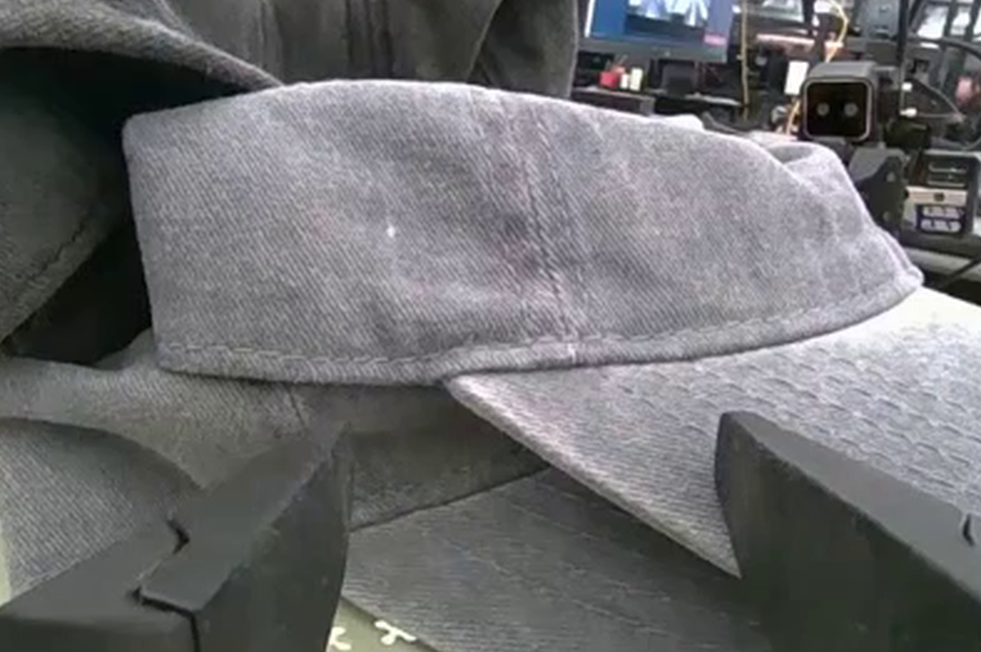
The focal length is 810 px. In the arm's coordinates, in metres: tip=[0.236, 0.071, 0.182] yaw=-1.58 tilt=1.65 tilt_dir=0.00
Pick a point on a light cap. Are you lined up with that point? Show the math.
Light cap: at (524, 217)
Where the gripper would land if it went straight down: (498, 647)
Offset right in the picture ≈ -0.003 m
Offset up in the picture ≈ 0.027 m
Picture right, in the arm's axes = (cos(yaw), sin(yaw)) = (cos(-1.58), sin(-1.58)) = (-0.009, -1.000)
Picture up, in the arm's axes = (-sin(yaw), cos(yaw)) = (1.000, -0.009)
Move = offset right * picture right + offset up * picture up = -0.003 * (-0.009, -1.000) + 0.027 * (1.000, -0.009) = (0.027, 0.003) m
Goal = tip + move = (0.236, 0.071) + (0.027, 0.003) = (0.263, 0.074) m
Length of the move = sqrt(0.027^2 + 0.003^2) = 0.027 m
Lined up (within 0.02 m)? 0.027 >= 0.02, so no
